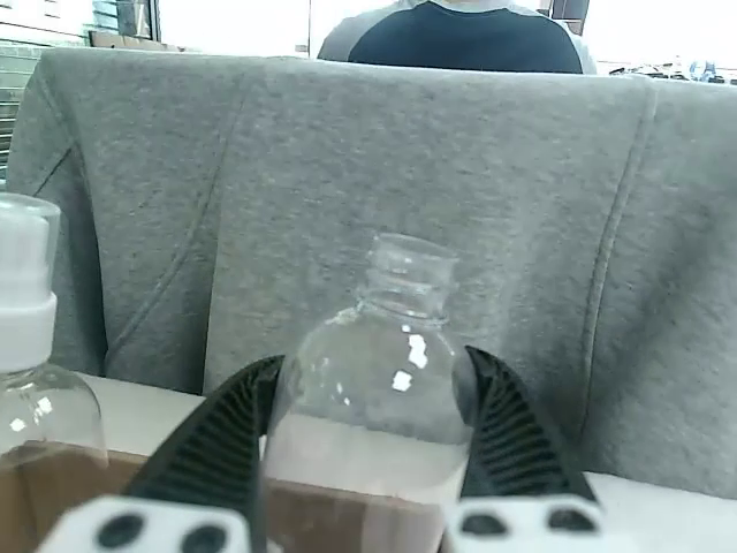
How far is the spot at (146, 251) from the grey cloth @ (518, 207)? 0.218 m
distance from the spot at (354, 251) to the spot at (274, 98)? 0.083 m
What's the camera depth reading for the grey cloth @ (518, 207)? 0.243 m
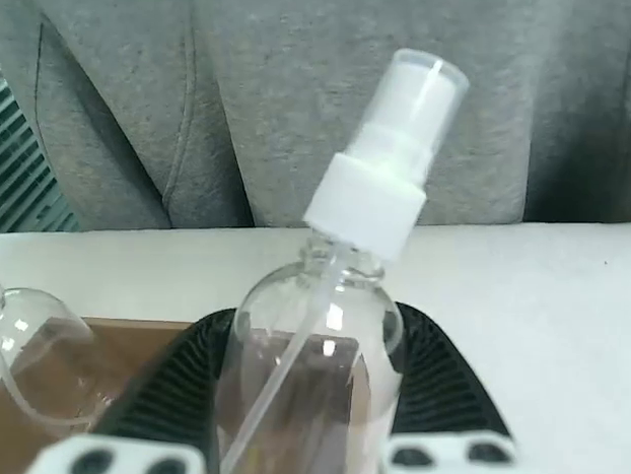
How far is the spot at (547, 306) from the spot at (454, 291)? 0.044 m
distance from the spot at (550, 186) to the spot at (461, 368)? 0.220 m
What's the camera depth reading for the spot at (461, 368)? 0.098 m
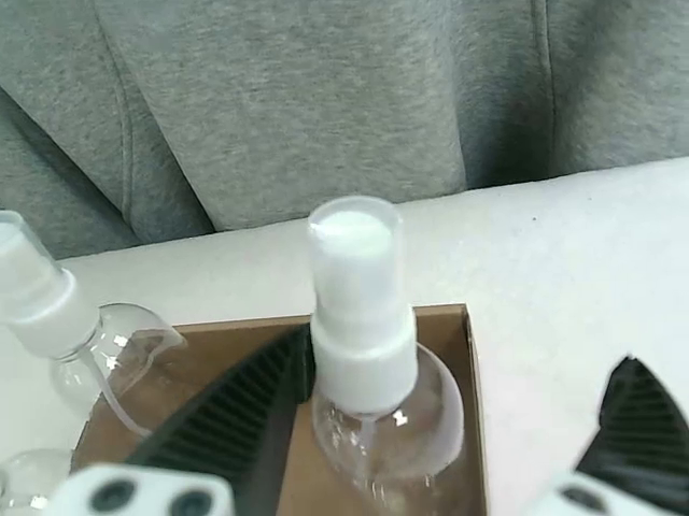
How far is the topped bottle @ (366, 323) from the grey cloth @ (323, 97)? 0.170 m
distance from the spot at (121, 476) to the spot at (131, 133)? 0.272 m
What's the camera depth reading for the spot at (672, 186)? 0.251 m
